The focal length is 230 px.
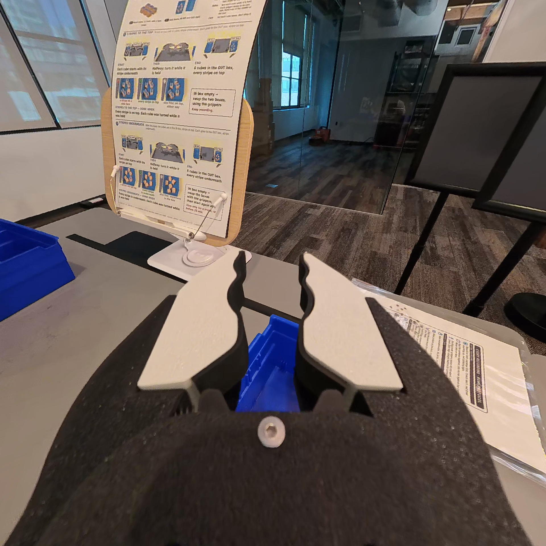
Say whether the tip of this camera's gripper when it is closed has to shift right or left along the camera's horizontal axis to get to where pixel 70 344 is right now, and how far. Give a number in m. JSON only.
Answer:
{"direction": "left", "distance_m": 0.337}

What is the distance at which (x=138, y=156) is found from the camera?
427 mm

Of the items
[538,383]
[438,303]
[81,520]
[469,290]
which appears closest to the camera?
[81,520]

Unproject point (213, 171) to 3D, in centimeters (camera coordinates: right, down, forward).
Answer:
(-9.6, -16.4, 37.0)

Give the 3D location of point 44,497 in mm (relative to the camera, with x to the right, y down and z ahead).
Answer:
(-42, 42, 43)

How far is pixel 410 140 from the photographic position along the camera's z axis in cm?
493.0

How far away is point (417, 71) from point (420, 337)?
21.233 ft

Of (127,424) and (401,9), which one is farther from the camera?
(401,9)

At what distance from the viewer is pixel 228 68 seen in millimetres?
326

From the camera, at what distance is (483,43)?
3170 millimetres

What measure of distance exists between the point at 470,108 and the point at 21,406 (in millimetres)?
1107

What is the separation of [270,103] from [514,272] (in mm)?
4963

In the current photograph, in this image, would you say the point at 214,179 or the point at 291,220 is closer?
the point at 214,179

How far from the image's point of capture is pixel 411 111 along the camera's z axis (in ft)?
15.75

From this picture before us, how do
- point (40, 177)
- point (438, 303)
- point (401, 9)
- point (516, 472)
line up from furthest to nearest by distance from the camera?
1. point (401, 9)
2. point (40, 177)
3. point (438, 303)
4. point (516, 472)

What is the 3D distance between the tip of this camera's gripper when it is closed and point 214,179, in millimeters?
285

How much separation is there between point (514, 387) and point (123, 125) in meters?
0.77

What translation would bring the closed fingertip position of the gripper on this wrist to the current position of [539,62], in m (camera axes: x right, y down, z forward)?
(0.600, -0.462, 0.372)

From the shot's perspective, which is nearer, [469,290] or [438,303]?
[438,303]

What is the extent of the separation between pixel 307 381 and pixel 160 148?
0.47 meters

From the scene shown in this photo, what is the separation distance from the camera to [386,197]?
2883 millimetres

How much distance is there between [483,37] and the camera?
3259mm

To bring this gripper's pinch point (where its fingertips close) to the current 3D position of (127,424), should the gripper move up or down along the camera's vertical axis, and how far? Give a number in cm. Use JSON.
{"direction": "down", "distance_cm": 4.5}

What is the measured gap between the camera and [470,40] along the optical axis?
378.6 cm

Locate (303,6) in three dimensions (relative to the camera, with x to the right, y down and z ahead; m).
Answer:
(0.643, -5.722, 4.912)

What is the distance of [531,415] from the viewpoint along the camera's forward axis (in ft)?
1.01

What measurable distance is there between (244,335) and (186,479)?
39 millimetres
